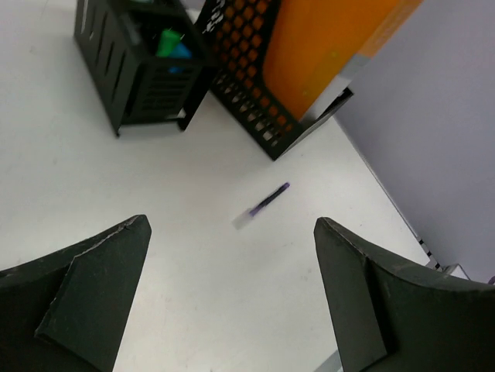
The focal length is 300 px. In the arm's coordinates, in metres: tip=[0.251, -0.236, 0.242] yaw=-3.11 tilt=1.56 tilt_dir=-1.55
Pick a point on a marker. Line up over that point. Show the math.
Marker: pixel (246, 217)
Going straight down, the gripper lands at: (125, 325)
Gap right in the image: about 0.134 m
Gap up in the image: about 0.165 m
Image right, in the arm's axes = (cos(yaw), sin(yaw)) = (cos(-3.11), sin(-3.11)) = (-1.000, -0.032)
Image up, in the arm's axes = (-sin(yaw), cos(yaw)) = (0.032, -1.000)
Move = gap right * image right + gap up * image up = 0.134 * (-1.000, -0.032) + 0.165 * (0.032, -1.000) = (-0.129, -0.169) m
New position = tip + move = (0.251, -0.236) + (-0.129, -0.169) = (0.122, -0.405) m
Length of the move = sqrt((-0.129)^2 + (-0.169)^2) = 0.213 m
Lined up before the move (within 0.02 m)? 0.213 >= 0.02, so no
